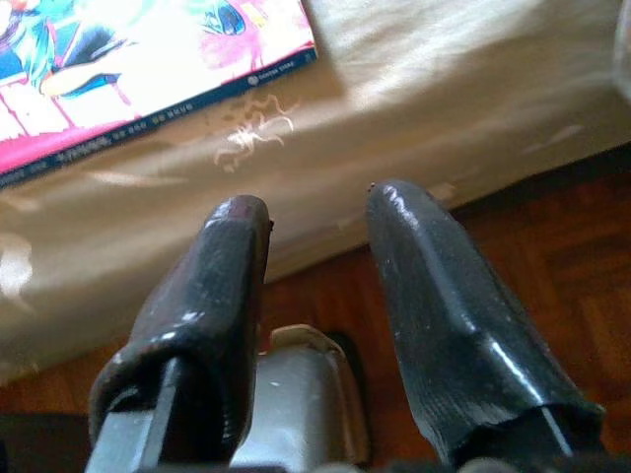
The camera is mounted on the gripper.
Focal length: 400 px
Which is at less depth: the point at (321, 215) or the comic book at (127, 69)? comic book at (127, 69)
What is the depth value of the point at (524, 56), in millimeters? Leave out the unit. 197
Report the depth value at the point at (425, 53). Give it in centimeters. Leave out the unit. 19.7
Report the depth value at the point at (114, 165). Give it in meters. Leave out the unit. 0.214
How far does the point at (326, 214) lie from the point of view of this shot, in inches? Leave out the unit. 10.1
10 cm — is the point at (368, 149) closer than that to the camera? No
